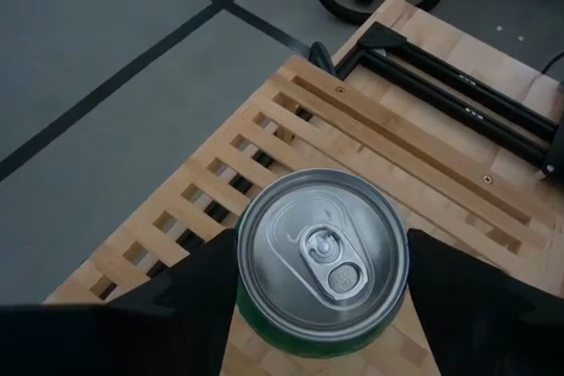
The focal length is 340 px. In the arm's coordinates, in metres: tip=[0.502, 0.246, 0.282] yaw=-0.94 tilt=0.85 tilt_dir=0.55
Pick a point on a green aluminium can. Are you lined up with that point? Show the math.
Green aluminium can: at (323, 241)
Going straight down, the gripper lands at: (330, 250)
Offset right in the image ≈ -0.003 m
Offset up in the image ≈ 0.001 m
Image right, in the arm's axes = (cos(yaw), sin(yaw)) = (cos(-0.94), sin(-0.94)) = (0.590, -0.808)
Image up, in the arm's axes = (-sin(yaw), cos(yaw)) = (0.808, 0.590)
Move = offset right · image right + offset up · image up = -0.003 · (0.590, -0.808) + 0.001 · (0.808, 0.590) = (-0.001, 0.003) m
New position = tip + move = (0.502, 0.246) + (-0.001, 0.003) = (0.501, 0.249) m
Length of the move = √((-0.001)² + 0.003²) = 0.003 m
Lined up (within 0.02 m)? 0.003 < 0.02, so yes
